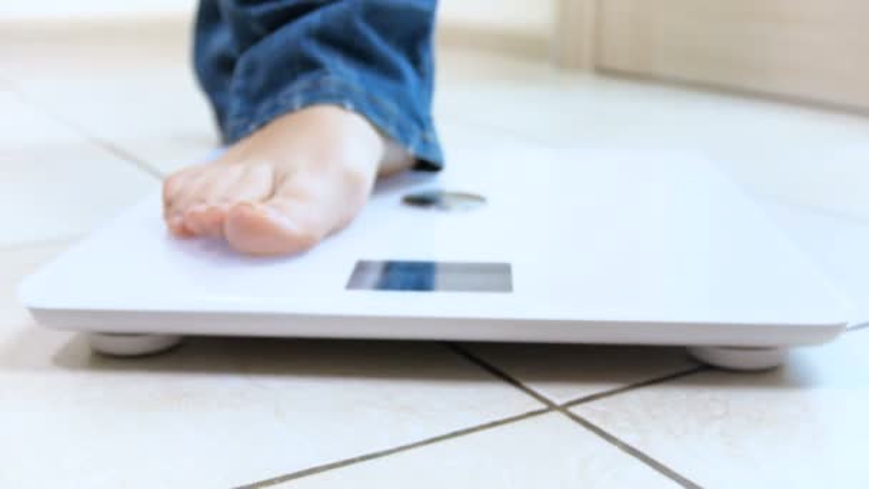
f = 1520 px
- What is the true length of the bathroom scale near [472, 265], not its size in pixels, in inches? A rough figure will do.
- Approximately 12 in
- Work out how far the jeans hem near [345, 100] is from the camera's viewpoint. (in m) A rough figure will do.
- Approximately 0.73 m
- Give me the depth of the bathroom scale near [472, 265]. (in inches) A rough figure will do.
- Approximately 24 in
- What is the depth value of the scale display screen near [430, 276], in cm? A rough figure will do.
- Approximately 59 cm
